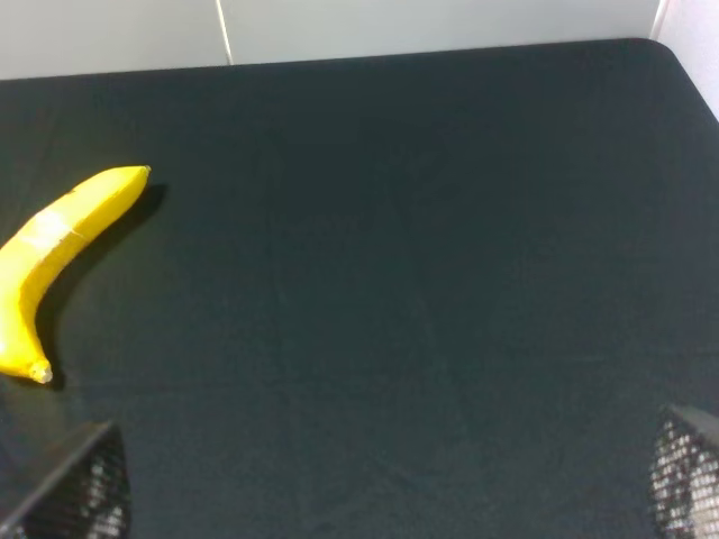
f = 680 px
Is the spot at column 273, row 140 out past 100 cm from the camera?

No.

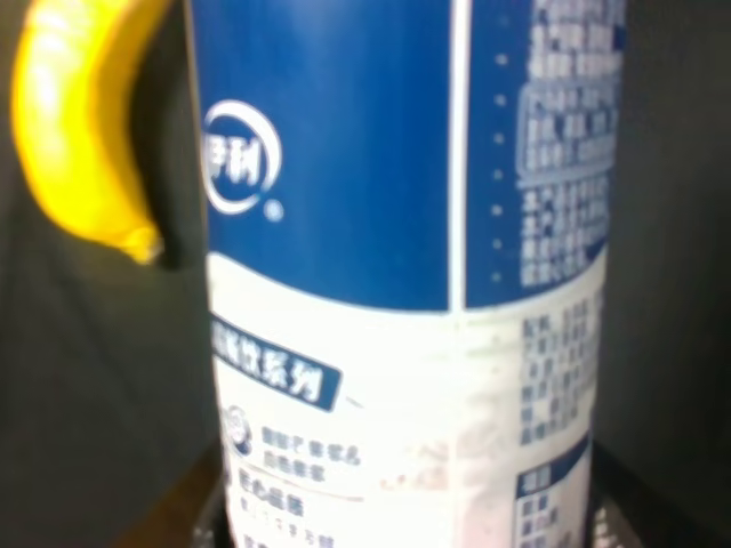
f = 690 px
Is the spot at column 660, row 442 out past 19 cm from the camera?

Yes.

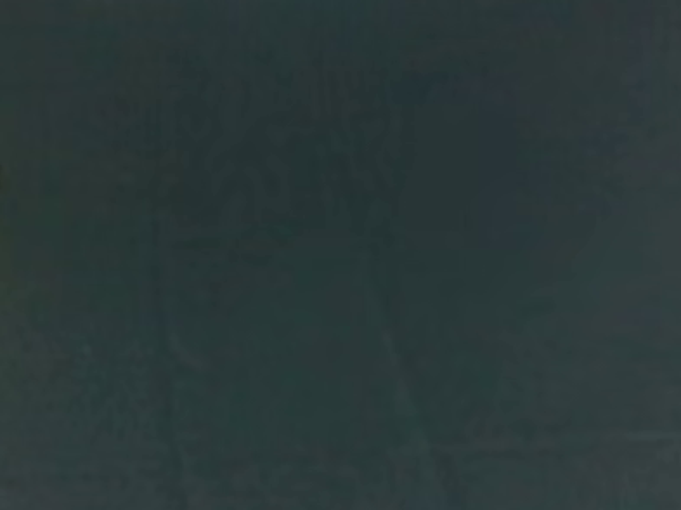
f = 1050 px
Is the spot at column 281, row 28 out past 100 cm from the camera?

No.

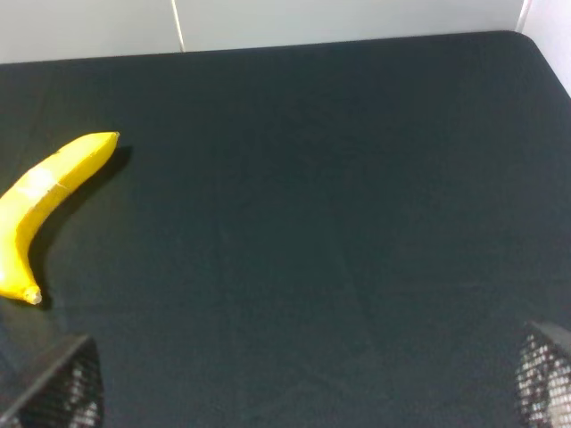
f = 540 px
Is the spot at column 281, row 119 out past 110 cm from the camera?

No.

